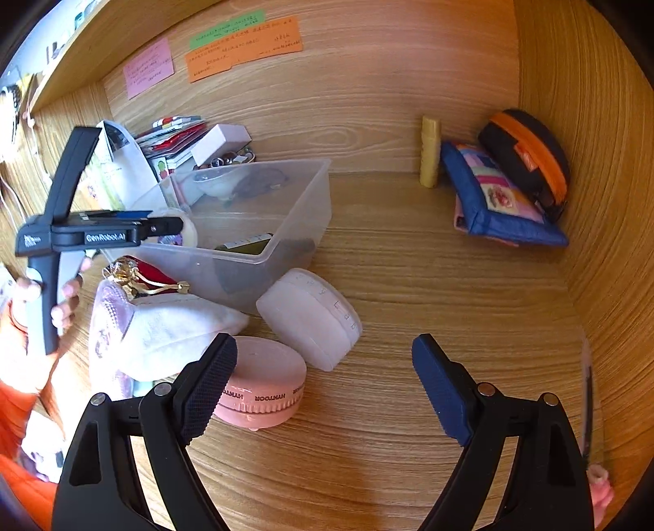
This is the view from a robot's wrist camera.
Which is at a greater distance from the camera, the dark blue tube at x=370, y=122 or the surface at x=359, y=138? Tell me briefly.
This photo doesn't show any dark blue tube.
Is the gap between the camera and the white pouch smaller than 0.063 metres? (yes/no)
no
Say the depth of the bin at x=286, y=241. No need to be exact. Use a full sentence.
The estimated depth of the bin at x=286, y=241 from the camera is 0.17 metres.
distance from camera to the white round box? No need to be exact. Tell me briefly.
The white round box sits 0.13 metres from the camera.
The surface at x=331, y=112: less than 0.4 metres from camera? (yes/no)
yes
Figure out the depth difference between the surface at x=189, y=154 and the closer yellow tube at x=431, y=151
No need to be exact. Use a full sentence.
The surface at x=189, y=154 is more remote from the camera than the yellow tube at x=431, y=151 by 0.05 metres.
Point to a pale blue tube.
I'd need a view that shows the pale blue tube, and this one doesn't.
